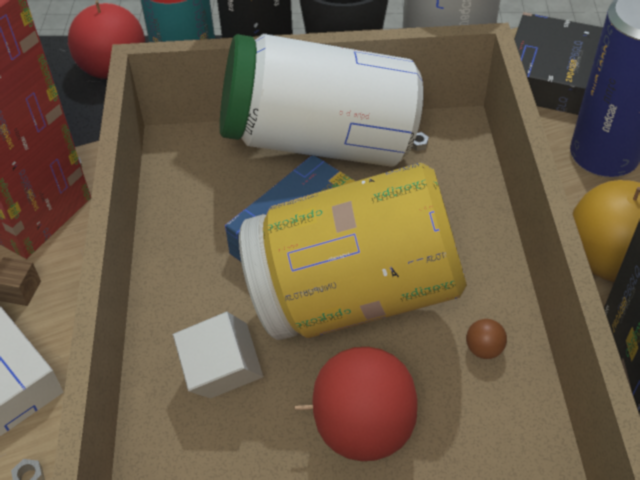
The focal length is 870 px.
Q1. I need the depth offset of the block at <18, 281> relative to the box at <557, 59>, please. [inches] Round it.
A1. -5

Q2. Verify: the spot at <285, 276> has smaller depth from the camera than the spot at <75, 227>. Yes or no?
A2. Yes.

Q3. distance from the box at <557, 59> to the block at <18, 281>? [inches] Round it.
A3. 18

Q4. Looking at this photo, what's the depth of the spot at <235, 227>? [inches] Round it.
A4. 23

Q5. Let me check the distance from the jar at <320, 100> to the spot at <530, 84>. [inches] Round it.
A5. 8

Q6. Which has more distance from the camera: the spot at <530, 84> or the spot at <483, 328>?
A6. spot at <530, 84>

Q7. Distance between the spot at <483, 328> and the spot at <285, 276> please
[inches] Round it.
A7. 5

